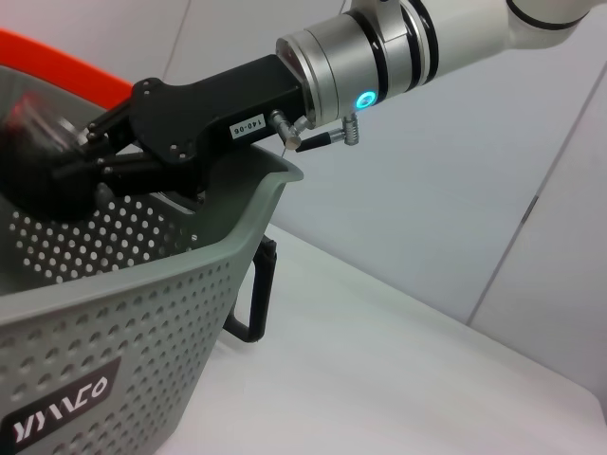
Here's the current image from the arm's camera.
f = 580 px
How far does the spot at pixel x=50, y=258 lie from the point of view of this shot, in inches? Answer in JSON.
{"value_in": 17}

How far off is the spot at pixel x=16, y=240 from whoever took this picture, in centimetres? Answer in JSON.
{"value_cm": 44}

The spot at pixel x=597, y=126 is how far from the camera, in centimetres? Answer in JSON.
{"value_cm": 80}

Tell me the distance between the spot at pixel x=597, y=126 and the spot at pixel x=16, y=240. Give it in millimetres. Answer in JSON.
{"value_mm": 732}

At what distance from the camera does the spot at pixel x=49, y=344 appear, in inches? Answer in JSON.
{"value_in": 7}

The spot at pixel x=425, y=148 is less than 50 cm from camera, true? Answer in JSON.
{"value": false}

